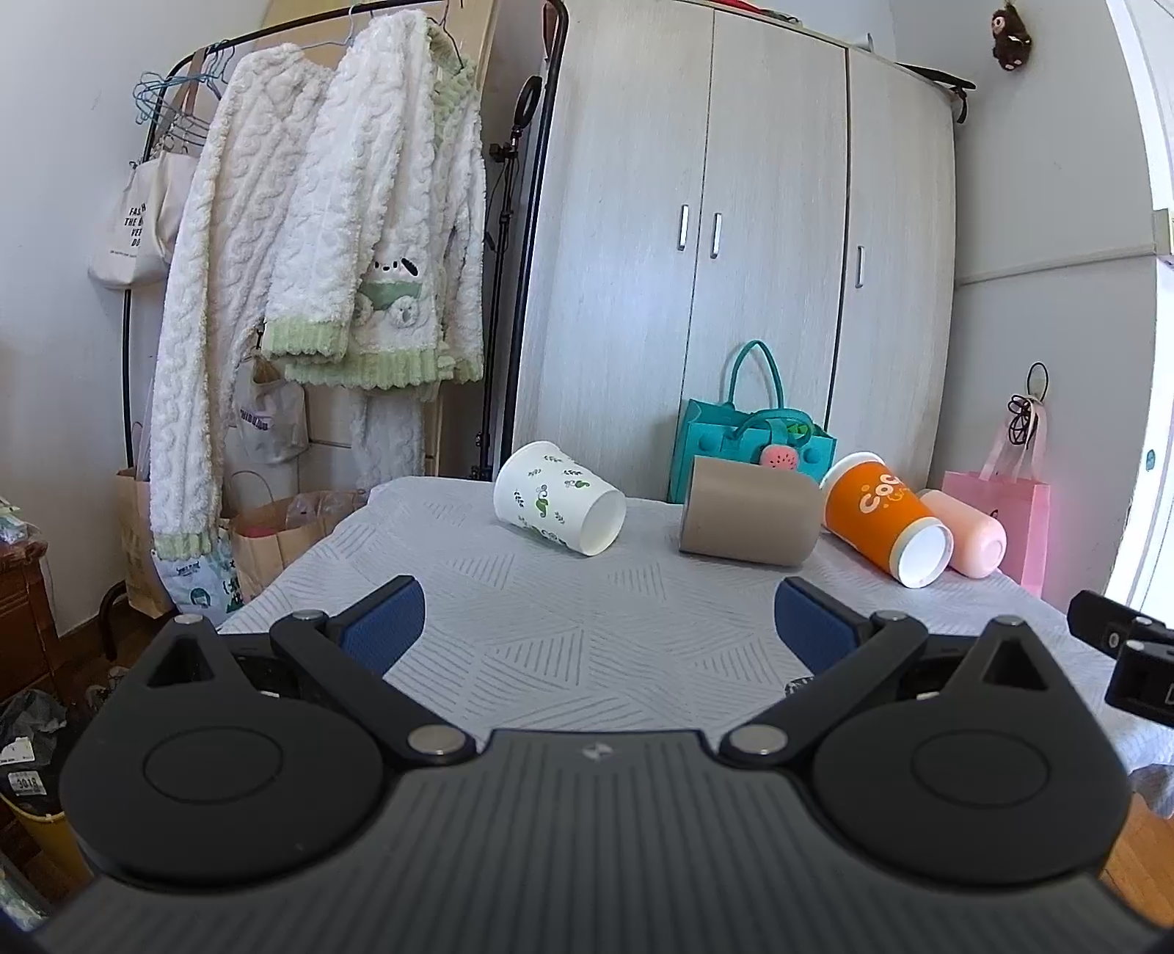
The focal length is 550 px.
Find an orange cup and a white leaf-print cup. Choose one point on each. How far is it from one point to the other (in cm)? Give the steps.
Orange cup: pixel (885, 519), depth ≈ 41.4 cm
White leaf-print cup: pixel (560, 508), depth ≈ 38.7 cm
Gap across the image ≈ 27.1 cm
Depth gap = 41.4 − 38.7 = 2.7 cm
Distance = √(gap across the image² + depth gap²) = √(27.1² + 2.7²) = 27.2 cm
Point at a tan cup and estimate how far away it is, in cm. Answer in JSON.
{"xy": [749, 519], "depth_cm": 39.7}
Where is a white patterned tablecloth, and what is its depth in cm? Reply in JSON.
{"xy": [558, 639], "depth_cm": 27.9}
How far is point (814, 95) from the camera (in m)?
1.02
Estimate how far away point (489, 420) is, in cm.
122.5
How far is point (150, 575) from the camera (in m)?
0.96
